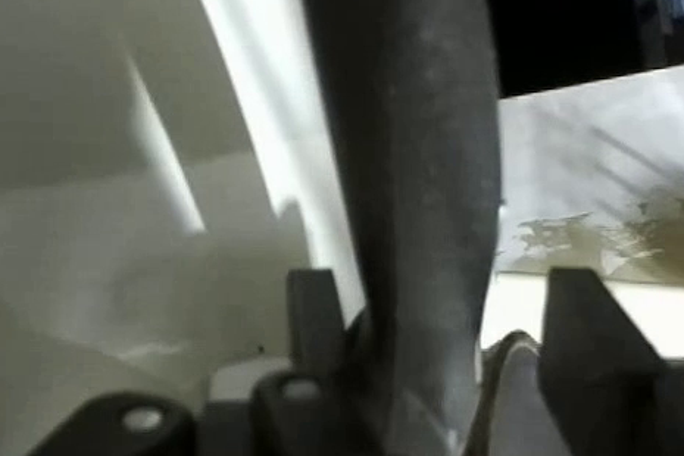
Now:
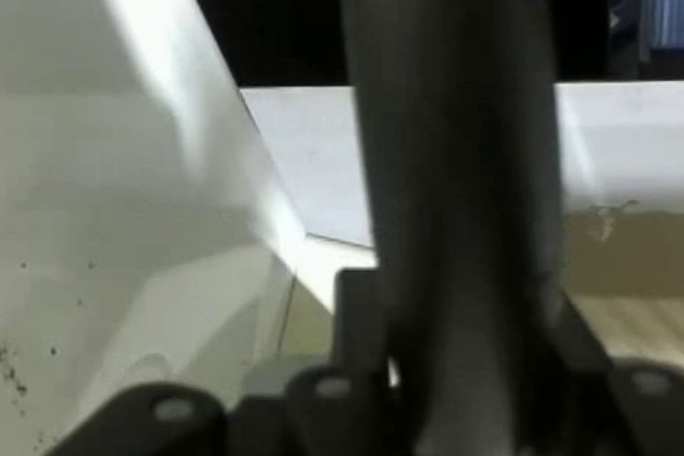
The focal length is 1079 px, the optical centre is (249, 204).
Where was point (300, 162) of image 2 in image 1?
hidden
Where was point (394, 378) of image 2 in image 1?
moved
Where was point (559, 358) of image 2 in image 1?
on the gripper
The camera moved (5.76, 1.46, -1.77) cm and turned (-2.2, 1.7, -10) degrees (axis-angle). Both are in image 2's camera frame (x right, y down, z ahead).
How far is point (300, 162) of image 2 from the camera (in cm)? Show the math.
Same point in image 1: hidden, so can't triangulate
Estimated depth ≈ 85.4 cm
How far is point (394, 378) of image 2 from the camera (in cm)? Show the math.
Same point in image 1: it moved, so can't triangulate
Estimated depth ≈ 13.8 cm
